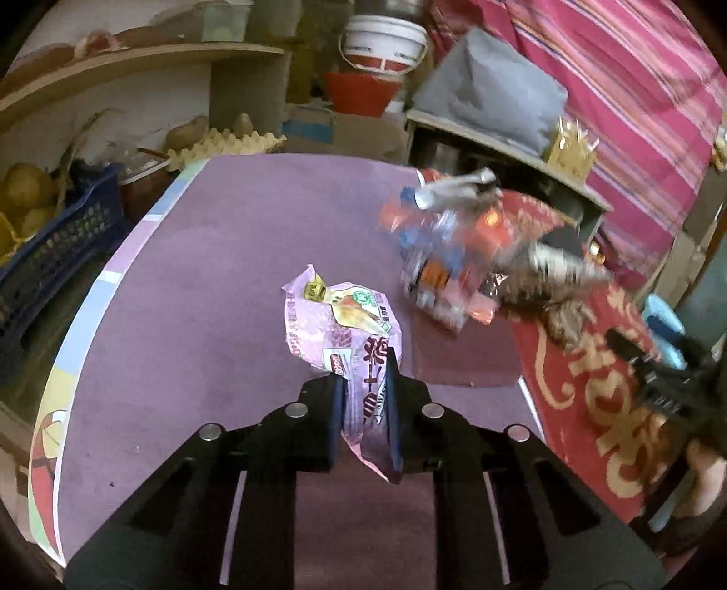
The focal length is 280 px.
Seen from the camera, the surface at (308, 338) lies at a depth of 115 millimeters.
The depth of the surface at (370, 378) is 105 millimeters.
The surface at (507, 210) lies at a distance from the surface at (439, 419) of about 464 millimeters.
